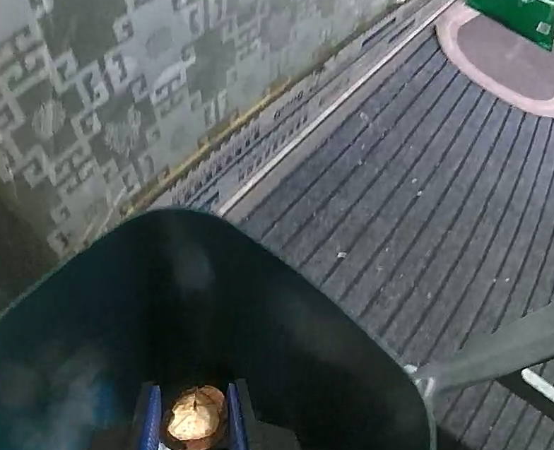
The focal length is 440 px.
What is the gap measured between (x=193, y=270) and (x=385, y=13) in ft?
2.02

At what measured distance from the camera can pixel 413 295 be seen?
0.54m

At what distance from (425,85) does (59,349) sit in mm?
777

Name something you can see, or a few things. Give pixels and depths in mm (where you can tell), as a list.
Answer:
- frosted patterned glass door [124, 16]
- teal trash bin [67, 369]: 268 mm
- brown walnut shell [194, 417]: 112 mm

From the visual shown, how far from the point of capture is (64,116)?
28.2 centimetres

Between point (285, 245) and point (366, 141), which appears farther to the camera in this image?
point (366, 141)

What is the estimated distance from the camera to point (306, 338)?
25.5cm

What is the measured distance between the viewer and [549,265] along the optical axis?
0.58 meters

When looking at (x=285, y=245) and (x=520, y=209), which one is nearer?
(x=285, y=245)

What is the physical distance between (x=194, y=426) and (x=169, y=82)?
1.041 feet

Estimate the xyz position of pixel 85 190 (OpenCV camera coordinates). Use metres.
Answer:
(-0.161, -0.033, 0.344)

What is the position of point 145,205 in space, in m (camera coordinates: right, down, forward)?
(-0.133, -0.021, 0.426)

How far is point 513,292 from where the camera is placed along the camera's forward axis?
553 millimetres

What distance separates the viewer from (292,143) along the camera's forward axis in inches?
23.84

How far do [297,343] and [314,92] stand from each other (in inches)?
16.58

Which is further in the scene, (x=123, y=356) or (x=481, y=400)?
(x=481, y=400)

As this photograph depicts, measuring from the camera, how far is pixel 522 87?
0.83 m

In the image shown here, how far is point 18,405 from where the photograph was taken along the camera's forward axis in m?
0.23
